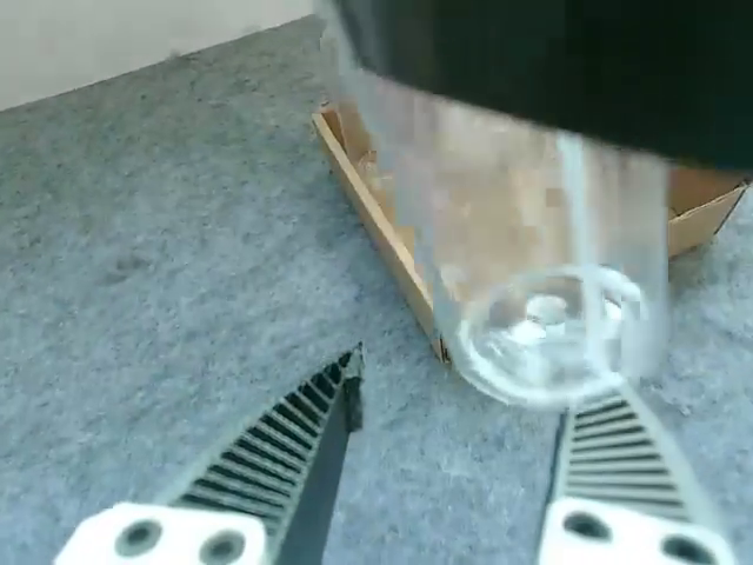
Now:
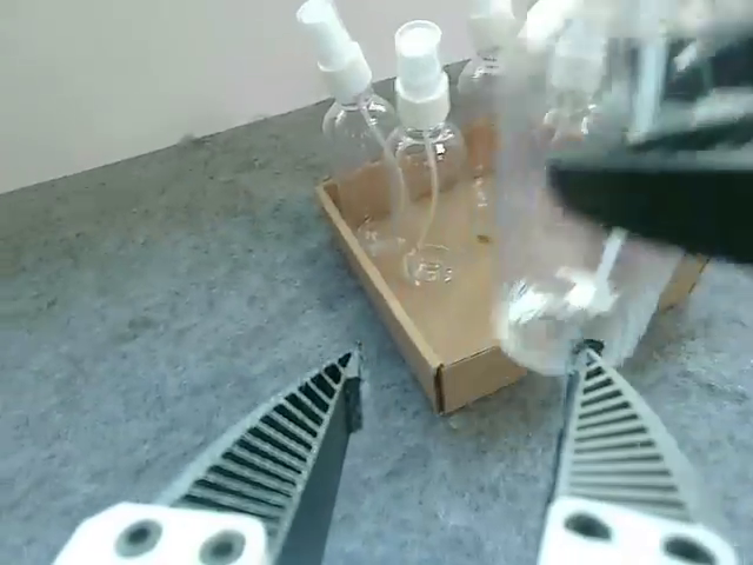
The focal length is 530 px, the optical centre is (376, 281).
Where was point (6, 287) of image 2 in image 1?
out of view
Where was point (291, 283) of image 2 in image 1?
[287, 219]
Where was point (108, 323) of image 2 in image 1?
[96, 262]
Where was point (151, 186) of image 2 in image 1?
[133, 111]
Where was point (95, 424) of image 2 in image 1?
[88, 369]
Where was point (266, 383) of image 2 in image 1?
[263, 327]
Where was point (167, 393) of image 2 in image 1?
[160, 338]
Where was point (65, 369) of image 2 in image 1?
[53, 311]
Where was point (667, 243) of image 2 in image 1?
on the gripper
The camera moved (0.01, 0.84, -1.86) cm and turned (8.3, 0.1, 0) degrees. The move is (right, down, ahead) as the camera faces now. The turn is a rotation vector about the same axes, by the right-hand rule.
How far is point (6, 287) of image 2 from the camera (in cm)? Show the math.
In image 1: out of view, so can't triangulate
Depth: about 36.2 cm
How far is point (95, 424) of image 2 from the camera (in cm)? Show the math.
In image 1: (88, 369)
Lens distortion: small
With the camera's turn undone = (88, 369) rotated by (-8.3, -0.1, 0) degrees = (76, 451)
Parallax in y = 451 - 424 = 27 px
Pixels from centre = 451 - 281 = 170 px
Depth = (focal length * move down - pixels from centre * move ahead) / parallax = (530 * 0.84 - 170 * (-1.86)) / 27 = (445.2 - (-316.2)) / 27 = 761.4 / 27 = 28.2 cm
